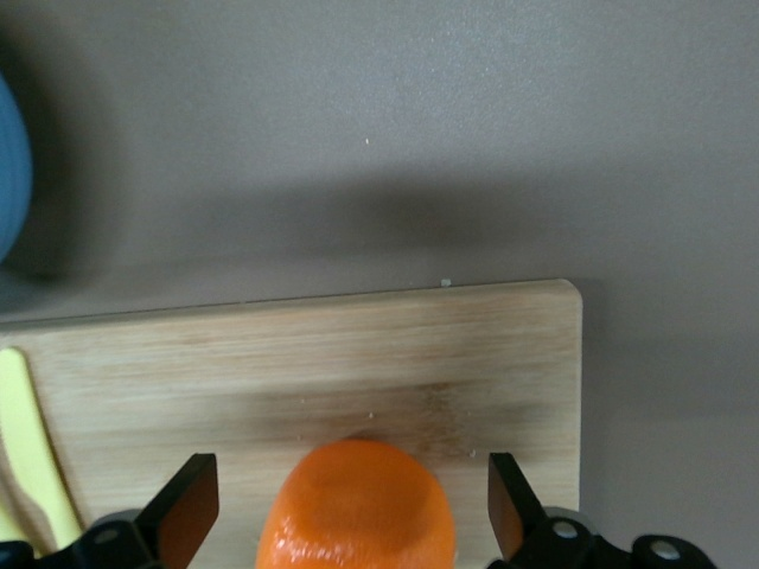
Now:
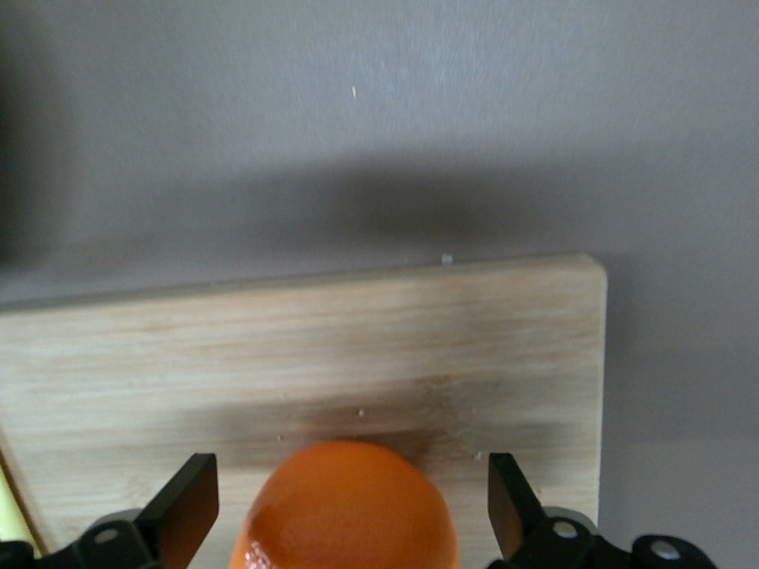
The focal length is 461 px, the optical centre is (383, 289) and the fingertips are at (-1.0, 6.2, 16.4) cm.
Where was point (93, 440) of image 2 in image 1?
[135, 438]
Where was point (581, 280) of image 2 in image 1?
[560, 302]
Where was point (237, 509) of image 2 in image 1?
[261, 500]
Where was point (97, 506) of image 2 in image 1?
[136, 497]
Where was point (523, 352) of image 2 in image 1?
[511, 363]
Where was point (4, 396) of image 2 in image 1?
[59, 399]
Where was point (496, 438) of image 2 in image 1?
[489, 437]
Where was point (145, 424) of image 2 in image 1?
[182, 425]
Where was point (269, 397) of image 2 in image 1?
[291, 401]
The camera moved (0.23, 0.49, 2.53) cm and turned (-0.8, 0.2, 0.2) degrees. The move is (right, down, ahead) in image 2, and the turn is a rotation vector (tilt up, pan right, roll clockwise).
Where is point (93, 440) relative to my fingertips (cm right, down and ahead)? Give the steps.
In image 1: (135, 438)
Lens distortion: small
With the camera's turn undone = (135, 438) rotated by (0.8, -0.2, -0.2) degrees = (135, 432)
Parallax in x = 135 - 93 = 42 px
Pixels from centre = 135 - 383 = -248 px
Depth = (focal length · move right - pixels from centre · move ahead) / parallax = (461 · 0.23 - (-248) · 2.53) / 42 = (106.03 - (-627.44)) / 42 = 733.47 / 42 = 17.5 cm
Right of the camera ≈ -11.2 cm
Down from the camera ≈ 5.8 cm
From the fingertips = (right, down, depth) - fingertips = (-11.2, 5.8, 17.5) - (-1.0, 6.2, 16.4) = (-10.2, -0.4, 1.1) cm
Between the fingers? no
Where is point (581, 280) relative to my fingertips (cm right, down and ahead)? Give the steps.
In image 1: (560, 302)
Lens distortion: small
With the camera's turn undone = (560, 302) rotated by (0.8, -0.2, -0.2) degrees = (558, 295)
Parallax in x = 558 - 581 = -23 px
Pixels from centre = 558 - 383 = 175 px
Depth = (focal length · move right - pixels from centre · move ahead) / parallax = (461 · 0.23 - 175 · 2.53) / (-23) = (106.03 - 442.75) / (-23) = -336.72 / (-23) = 14.6 cm
Right of the camera = (x - centre x) · depth / focal length = (581 - 383) · 14.6 / 461 = 6.3 cm
Down from the camera = (y - centre y) · depth / focal length = (280 - 289) · 14.6 / 461 = -0.3 cm
From the fingertips = (right, down, depth) - fingertips = (6.3, -0.3, 14.6) - (-1.0, 6.2, 16.4) = (7.3, -6.5, -1.8) cm
Between the fingers? no
